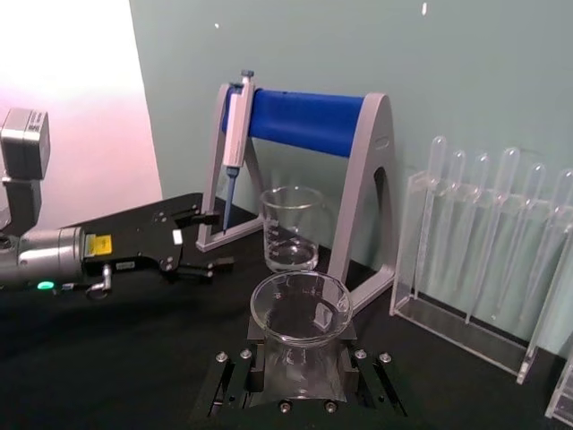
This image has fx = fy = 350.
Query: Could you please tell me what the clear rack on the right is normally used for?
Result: Holding test tubes upright
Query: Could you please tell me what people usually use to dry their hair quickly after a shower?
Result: A hair dryer
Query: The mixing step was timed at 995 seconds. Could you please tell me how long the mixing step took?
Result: The mixing step took 995 seconds.
Query: Is the flask at (x=301, y=314) out past 9 cm from the camera?
Result: yes
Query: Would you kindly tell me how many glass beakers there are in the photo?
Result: There are two glass beakers.
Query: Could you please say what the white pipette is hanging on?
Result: A stand with a blue bar
